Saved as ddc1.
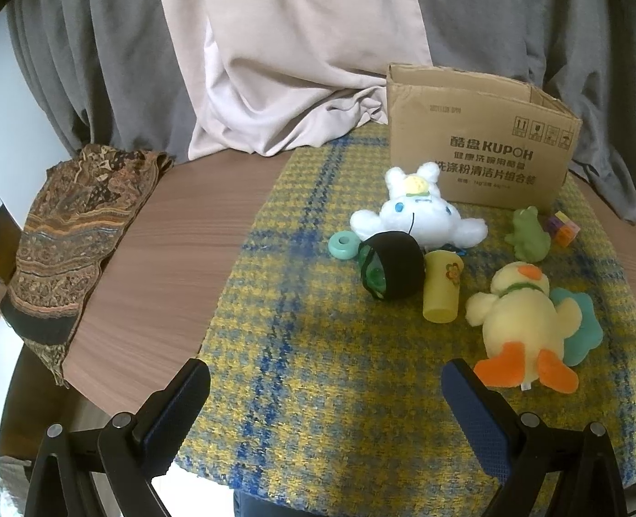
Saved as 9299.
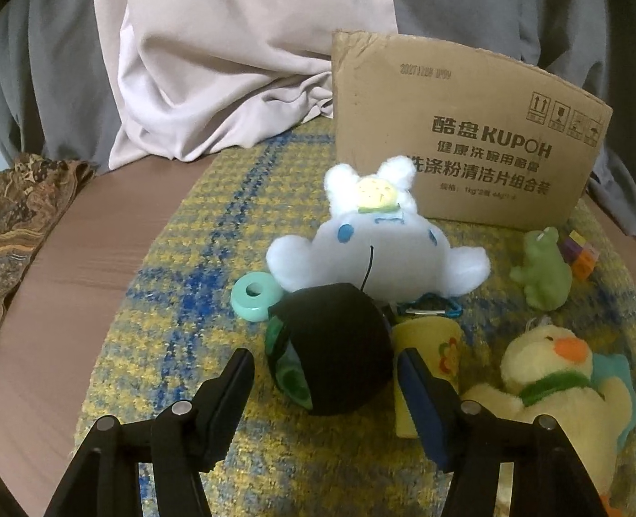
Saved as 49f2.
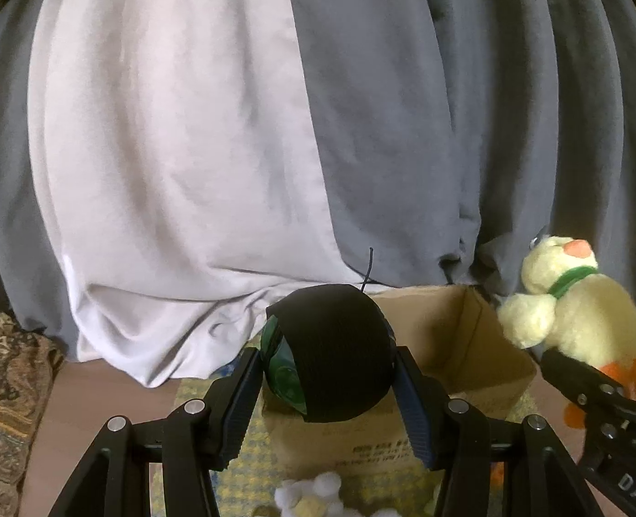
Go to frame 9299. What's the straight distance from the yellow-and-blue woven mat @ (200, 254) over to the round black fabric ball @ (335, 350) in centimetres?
Straight line: 16.8 centimetres.
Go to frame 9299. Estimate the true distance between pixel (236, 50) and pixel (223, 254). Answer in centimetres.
I get 28.7 centimetres.
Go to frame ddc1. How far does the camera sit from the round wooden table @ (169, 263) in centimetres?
35.6 centimetres.
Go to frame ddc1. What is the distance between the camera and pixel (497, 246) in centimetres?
27.4 centimetres from the camera.
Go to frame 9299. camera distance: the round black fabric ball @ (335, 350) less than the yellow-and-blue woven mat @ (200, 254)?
yep
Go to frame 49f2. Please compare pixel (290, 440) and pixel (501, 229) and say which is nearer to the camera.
It's pixel (290, 440).
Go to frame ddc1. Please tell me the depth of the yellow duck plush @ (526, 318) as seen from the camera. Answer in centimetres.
Looks like 15.5 centimetres.
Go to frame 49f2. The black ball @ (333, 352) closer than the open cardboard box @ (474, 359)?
yep
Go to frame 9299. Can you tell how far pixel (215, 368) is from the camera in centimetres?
The camera is 15.4 centimetres from pixel (215, 368).
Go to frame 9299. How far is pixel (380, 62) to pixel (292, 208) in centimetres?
It comes to 15.0 centimetres.
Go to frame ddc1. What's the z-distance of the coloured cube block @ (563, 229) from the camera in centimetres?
25.1 centimetres from the camera.
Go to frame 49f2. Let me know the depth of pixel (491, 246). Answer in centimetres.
The depth is 36.3 centimetres.
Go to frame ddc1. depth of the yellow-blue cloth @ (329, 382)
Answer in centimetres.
Approximately 21.4 centimetres.
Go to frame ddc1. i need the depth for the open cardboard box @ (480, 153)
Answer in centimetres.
It's roughly 26.5 centimetres from the lens.
